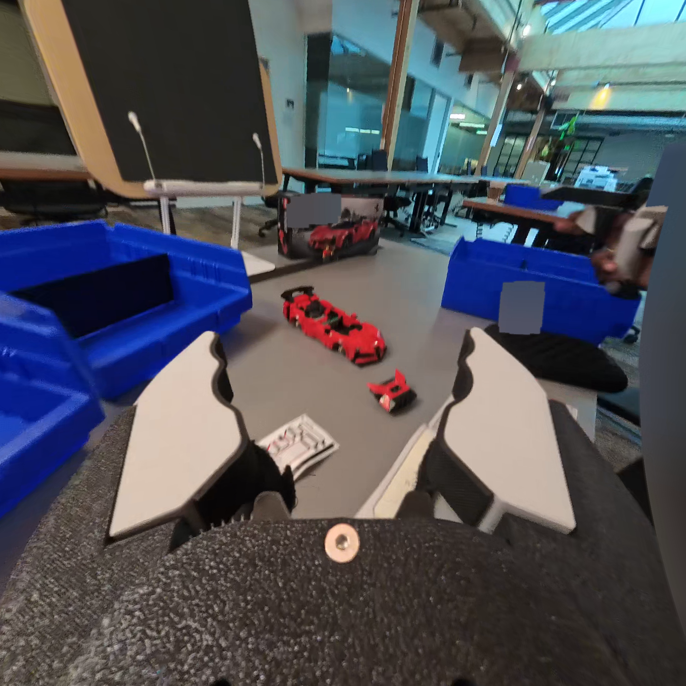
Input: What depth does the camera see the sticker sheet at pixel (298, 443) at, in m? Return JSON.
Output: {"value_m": 0.266}
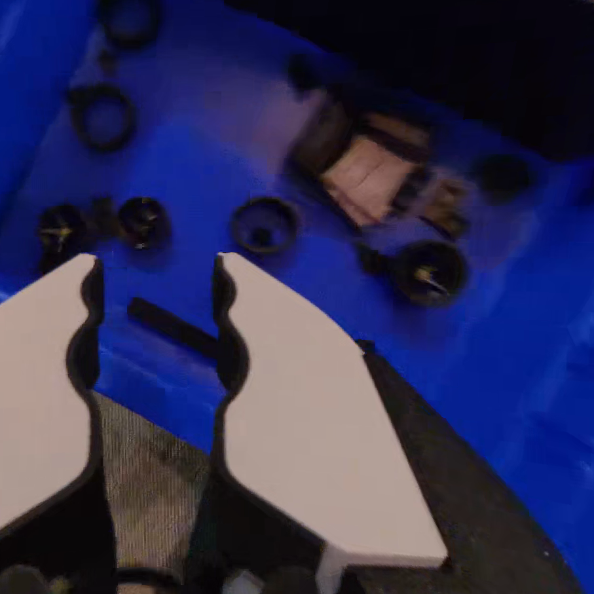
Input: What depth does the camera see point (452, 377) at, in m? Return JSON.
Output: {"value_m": 0.220}
